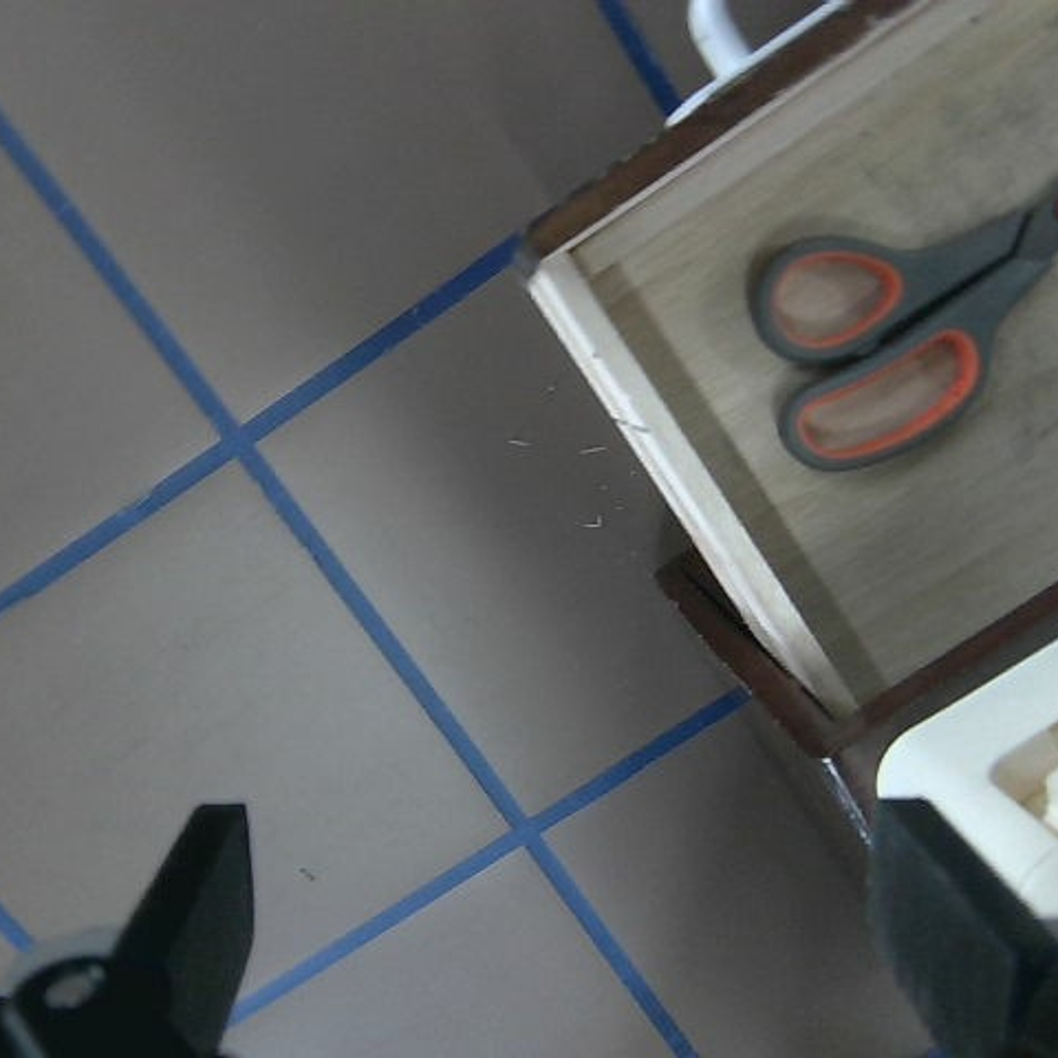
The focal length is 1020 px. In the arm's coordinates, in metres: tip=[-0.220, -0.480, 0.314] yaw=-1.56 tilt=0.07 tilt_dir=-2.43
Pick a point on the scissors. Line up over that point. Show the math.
Scissors: at (913, 318)
Going straight down, the gripper lands at: (473, 549)
Error right in the image ~ 0.141 m
Error up in the image ~ 0.097 m
Image right, in the arm's axes = (cos(yaw), sin(yaw)) = (cos(-1.56), sin(-1.56)) = (0.011, -1.000)
Image up, in the arm's axes = (-sin(yaw), cos(yaw)) = (1.000, 0.011)
Move = error right * image right + error up * image up = 0.141 * (0.011, -1.000) + 0.097 * (1.000, 0.011) = (0.099, -0.140) m
Target = tip + move = (-0.220, -0.480) + (0.099, -0.140) = (-0.121, -0.620) m
Distance to move = sqrt(0.099**2 + (-0.140)**2) = 0.171 m
Lined up before the move (within 0.02 m)? 0.171 >= 0.02, so no
